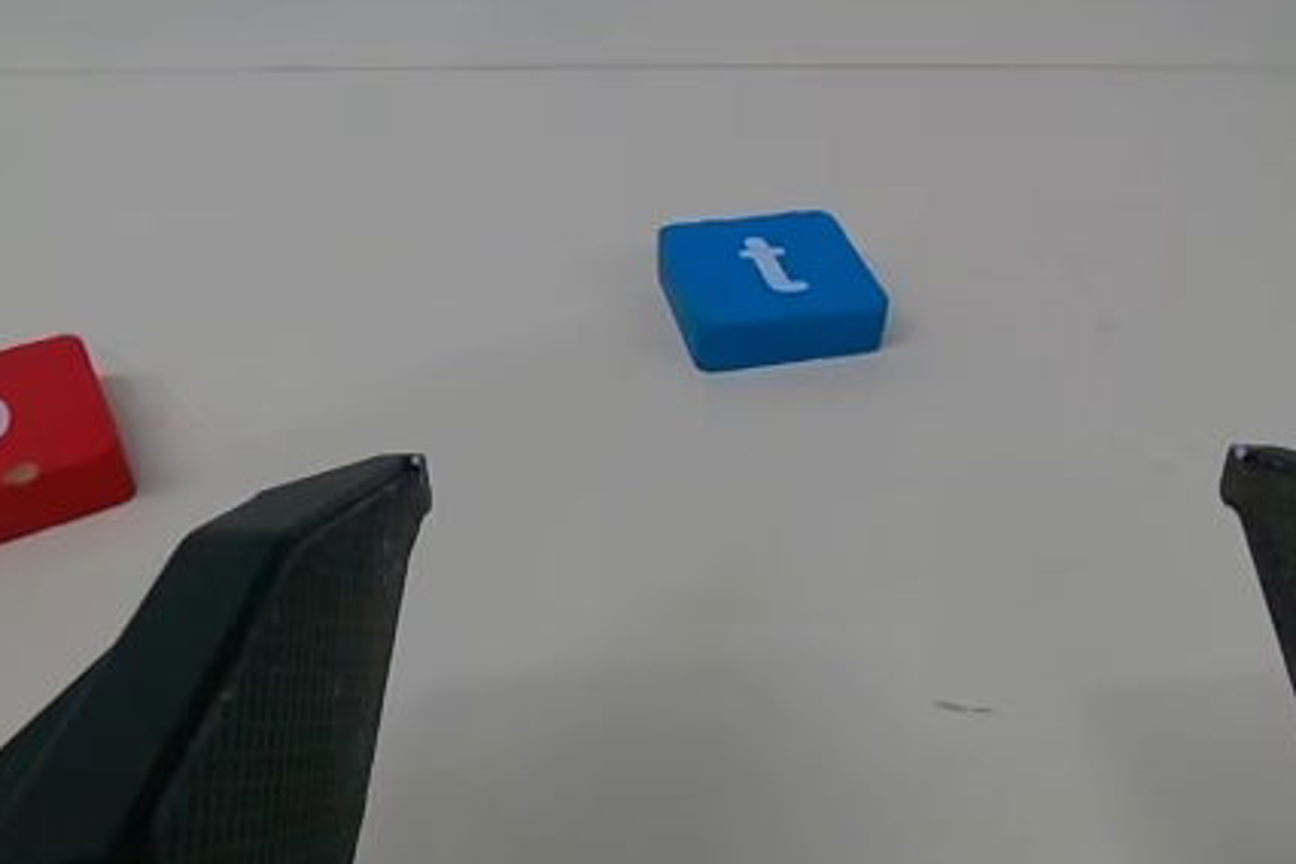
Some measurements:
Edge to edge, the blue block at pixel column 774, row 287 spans 3.5 centimeters.
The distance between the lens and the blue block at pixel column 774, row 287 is 20.1 centimeters.
